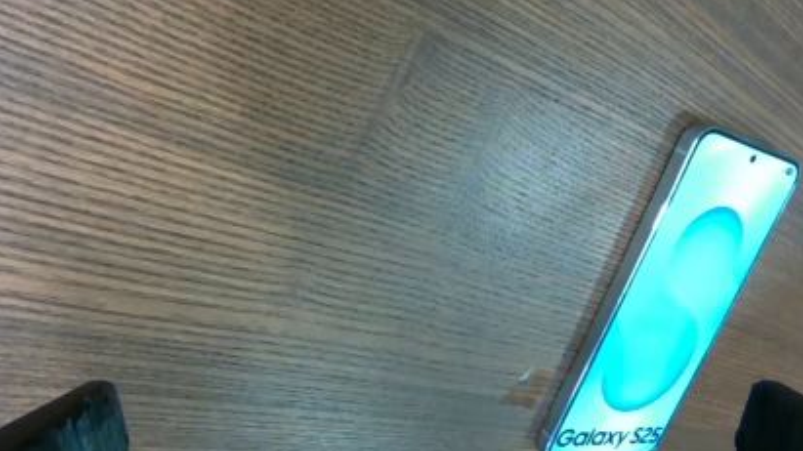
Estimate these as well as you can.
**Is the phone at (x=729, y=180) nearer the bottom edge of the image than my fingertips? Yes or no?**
no

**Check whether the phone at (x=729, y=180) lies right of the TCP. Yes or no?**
yes

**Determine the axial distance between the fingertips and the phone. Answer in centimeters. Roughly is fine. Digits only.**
15

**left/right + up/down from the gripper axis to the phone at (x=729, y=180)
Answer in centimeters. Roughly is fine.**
11 right, 3 down

